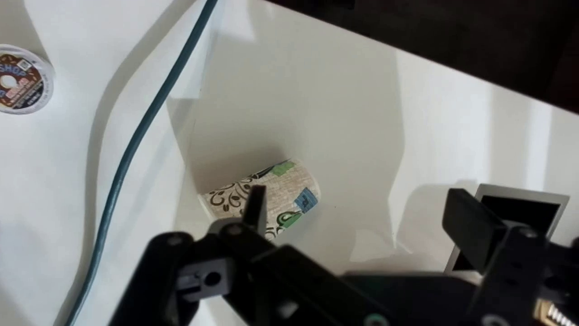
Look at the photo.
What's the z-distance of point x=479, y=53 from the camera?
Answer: Roughly 1.918 m.
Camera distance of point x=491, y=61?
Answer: About 1.972 m from the camera.
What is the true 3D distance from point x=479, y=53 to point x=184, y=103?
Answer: I'd say 2.063 m.
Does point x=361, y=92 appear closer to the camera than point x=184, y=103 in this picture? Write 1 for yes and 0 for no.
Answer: 0
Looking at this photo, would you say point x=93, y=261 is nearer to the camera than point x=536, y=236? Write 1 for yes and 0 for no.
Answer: 0
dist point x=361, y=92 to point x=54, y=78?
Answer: I'd say 0.316 m.
